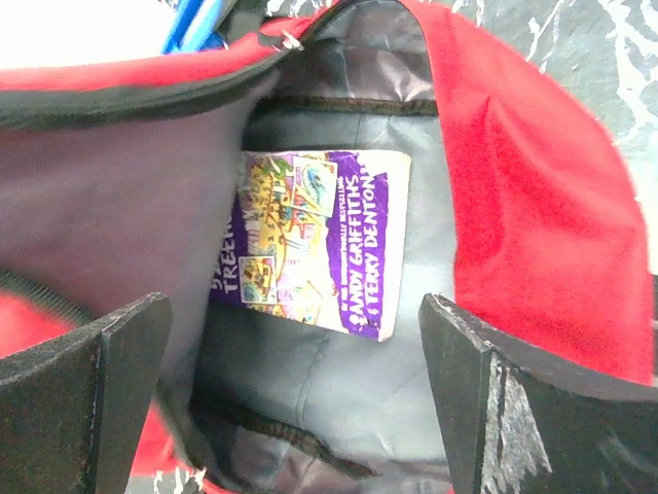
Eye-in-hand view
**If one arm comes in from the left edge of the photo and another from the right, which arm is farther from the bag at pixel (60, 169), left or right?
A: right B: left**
A

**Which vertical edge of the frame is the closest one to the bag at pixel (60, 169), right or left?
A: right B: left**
B

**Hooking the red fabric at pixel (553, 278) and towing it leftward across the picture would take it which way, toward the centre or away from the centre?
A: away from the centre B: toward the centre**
B

